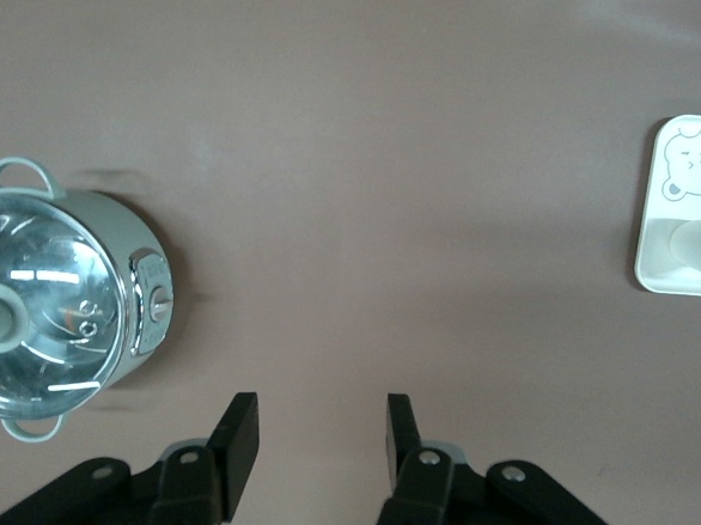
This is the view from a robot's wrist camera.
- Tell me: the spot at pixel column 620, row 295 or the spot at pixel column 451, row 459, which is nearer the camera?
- Pretty sure it's the spot at pixel column 451, row 459.
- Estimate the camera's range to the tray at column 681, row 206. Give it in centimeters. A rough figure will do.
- That's 58 cm.
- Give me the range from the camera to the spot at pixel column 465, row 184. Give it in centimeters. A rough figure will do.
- Its depth is about 59 cm.
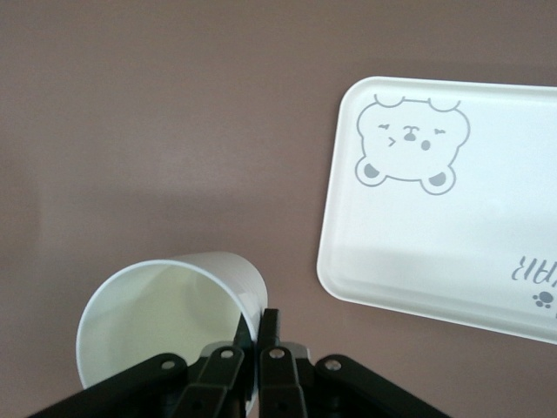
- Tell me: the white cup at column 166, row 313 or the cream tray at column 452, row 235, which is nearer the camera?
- Pretty sure it's the white cup.
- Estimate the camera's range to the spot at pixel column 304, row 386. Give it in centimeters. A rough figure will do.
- That's 11 cm.
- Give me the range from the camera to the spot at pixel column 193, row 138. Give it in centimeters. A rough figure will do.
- Its depth is about 38 cm.
